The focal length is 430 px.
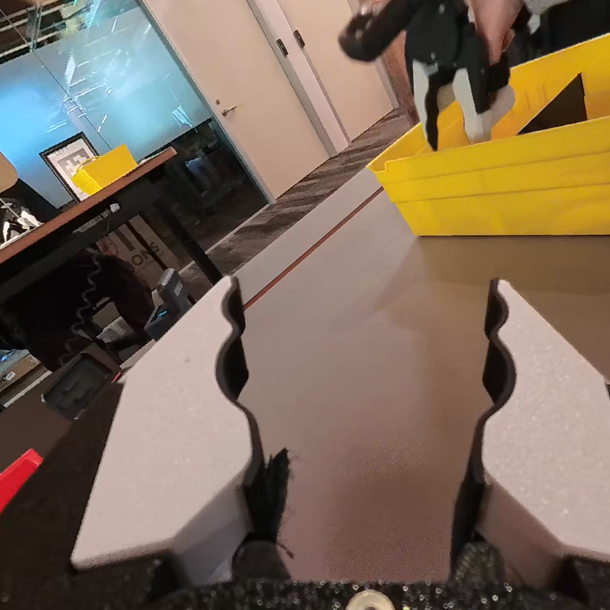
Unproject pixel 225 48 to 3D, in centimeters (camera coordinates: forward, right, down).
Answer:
(418.5, -67.2, -233.9)

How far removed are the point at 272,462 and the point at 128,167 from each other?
76.88 inches

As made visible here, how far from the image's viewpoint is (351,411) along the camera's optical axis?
331 millimetres

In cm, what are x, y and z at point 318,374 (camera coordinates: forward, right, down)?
(39.8, 1.6, 6.5)

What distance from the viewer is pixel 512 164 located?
1.106 ft

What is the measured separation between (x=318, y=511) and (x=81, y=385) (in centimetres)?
35.2

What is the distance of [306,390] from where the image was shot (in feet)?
1.276

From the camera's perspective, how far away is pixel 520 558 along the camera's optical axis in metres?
0.062

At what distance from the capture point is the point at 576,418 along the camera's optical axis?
0.241 ft

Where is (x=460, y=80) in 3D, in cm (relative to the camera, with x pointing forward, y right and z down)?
(37.9, 14.4, -20.2)

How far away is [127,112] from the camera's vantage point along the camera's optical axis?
3858 mm

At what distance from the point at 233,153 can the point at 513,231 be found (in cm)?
426.2

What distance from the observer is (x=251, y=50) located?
169.61 inches

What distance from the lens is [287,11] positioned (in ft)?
14.511

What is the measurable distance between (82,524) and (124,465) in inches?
0.42

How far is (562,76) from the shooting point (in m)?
0.447
